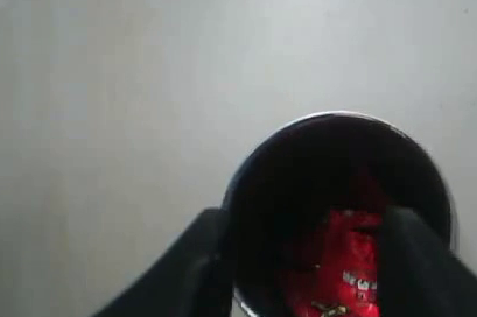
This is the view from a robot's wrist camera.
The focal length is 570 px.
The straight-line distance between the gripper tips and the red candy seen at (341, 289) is 0.067 meters.
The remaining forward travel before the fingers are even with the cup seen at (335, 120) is 0.061 meters.
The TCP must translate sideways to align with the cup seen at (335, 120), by 0.009 meters to the right.
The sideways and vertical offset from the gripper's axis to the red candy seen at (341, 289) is 0.011 meters to the right and 0.048 meters down.
